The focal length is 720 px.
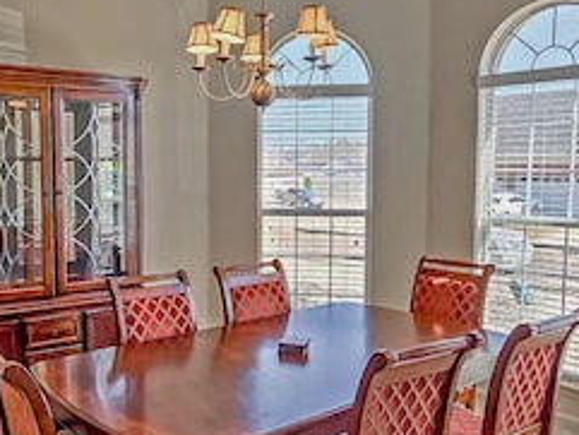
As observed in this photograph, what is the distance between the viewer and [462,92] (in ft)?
15.0

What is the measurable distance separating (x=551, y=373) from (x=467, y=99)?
7.37 feet

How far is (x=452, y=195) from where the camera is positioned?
4.68m

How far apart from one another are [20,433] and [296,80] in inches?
134

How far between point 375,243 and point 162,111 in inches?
65.6

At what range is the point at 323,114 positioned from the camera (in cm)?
493

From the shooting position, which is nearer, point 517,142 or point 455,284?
point 455,284

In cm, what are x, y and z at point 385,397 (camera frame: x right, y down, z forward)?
(26, 51, 208)

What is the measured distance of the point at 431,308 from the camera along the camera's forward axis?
373 cm

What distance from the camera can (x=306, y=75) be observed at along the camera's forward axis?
4.93m

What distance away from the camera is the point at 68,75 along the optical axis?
3576 millimetres

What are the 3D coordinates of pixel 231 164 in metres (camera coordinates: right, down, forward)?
(-0.41, -0.36, 4.91)

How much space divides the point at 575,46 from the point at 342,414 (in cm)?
284

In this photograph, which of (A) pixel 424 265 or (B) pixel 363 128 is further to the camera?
(B) pixel 363 128

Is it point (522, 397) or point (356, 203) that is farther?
point (356, 203)

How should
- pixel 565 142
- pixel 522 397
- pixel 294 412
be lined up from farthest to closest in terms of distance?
pixel 565 142
pixel 522 397
pixel 294 412

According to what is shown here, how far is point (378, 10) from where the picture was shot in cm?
473

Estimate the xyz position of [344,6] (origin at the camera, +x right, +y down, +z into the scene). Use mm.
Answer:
(347, -1384, 4750)

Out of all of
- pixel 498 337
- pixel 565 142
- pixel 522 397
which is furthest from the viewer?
pixel 565 142

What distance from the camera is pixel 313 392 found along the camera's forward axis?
7.82 feet

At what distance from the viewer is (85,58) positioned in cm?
420

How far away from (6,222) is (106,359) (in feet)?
4.03

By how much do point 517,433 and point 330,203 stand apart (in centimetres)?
250
